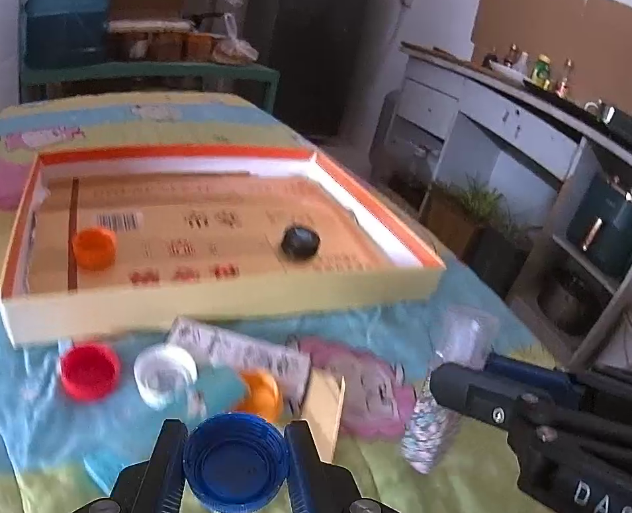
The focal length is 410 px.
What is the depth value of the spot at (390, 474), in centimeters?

~17.8 cm.

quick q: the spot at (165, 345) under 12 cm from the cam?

No.

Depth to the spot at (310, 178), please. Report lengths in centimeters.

~46.0 cm.

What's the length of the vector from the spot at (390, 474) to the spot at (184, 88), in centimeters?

~218.6 cm.

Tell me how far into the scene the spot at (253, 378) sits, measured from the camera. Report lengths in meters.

~0.187 m.

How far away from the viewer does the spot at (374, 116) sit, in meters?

~2.430 m.

